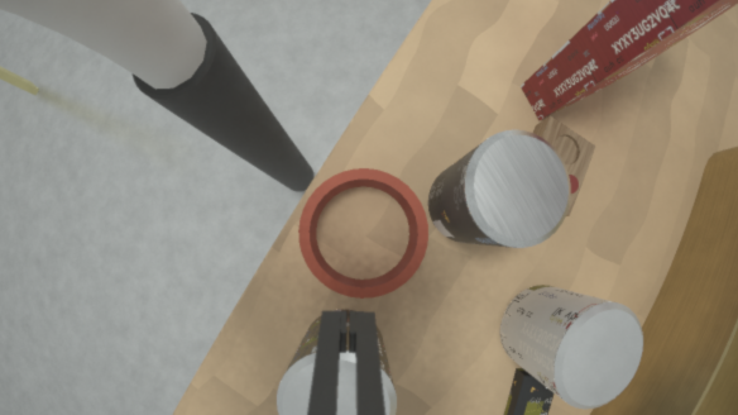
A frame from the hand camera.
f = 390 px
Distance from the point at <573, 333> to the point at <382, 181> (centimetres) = 16
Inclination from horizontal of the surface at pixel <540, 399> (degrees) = 0
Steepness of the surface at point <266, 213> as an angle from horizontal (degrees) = 0
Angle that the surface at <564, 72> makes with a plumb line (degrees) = 0
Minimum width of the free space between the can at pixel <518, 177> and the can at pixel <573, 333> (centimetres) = 6
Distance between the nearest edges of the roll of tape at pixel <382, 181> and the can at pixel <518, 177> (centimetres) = 1
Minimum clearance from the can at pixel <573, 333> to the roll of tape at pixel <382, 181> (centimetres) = 9
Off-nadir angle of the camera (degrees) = 4
